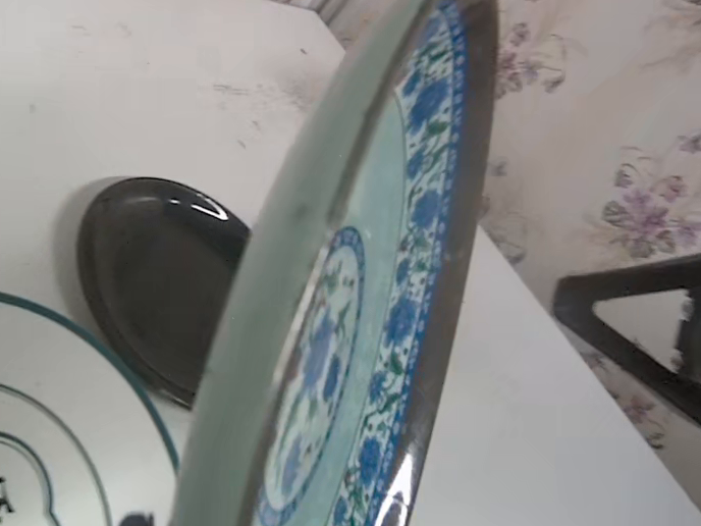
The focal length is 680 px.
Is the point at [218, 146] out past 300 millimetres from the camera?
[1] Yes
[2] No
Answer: 1
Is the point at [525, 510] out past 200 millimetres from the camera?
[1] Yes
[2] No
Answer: 1
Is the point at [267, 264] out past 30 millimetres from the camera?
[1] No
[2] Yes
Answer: 2
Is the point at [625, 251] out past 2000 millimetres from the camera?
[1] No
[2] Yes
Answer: 1
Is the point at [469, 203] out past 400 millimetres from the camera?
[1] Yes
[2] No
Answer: 2
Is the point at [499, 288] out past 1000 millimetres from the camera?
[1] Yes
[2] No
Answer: 2
